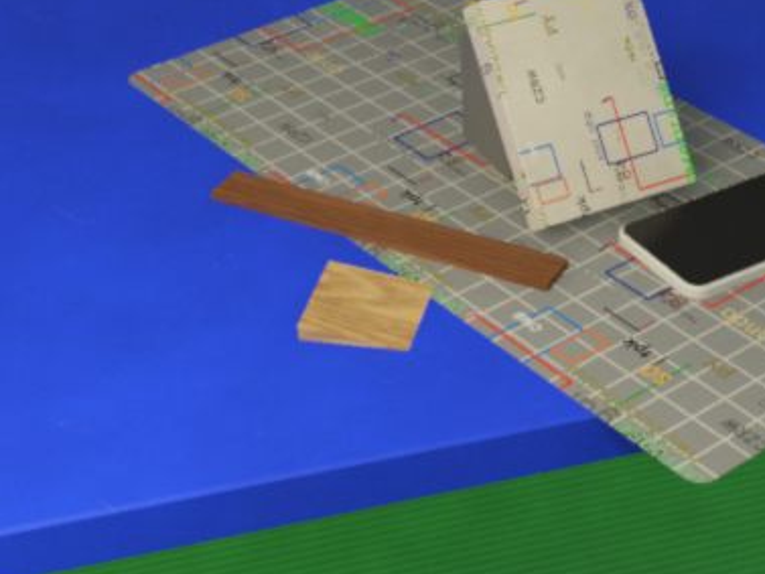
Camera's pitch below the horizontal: 35 degrees
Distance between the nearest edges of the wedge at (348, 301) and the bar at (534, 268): 1.8 cm
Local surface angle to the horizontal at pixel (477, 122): 90 degrees
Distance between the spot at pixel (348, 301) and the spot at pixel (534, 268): 9.4 cm
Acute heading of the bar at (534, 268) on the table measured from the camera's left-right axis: 30 degrees
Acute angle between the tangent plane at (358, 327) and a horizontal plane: 9 degrees
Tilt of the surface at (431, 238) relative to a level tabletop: 0 degrees
